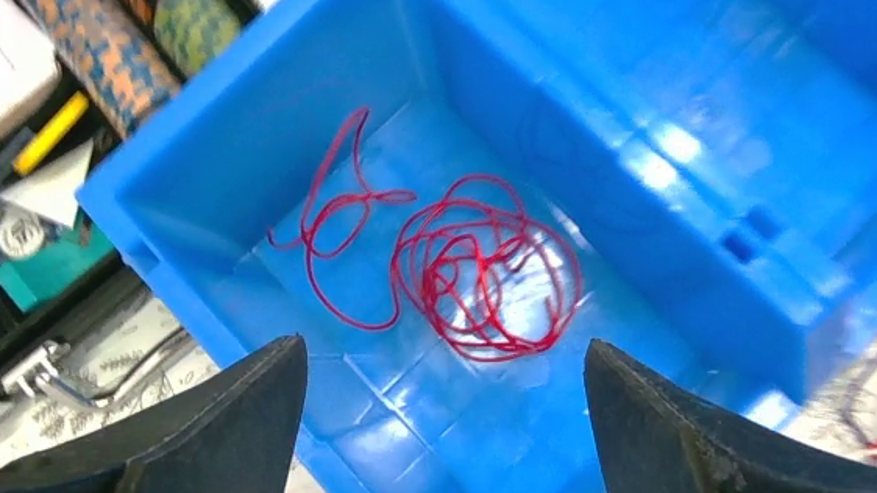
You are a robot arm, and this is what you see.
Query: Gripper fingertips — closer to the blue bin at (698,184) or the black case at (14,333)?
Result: the blue bin
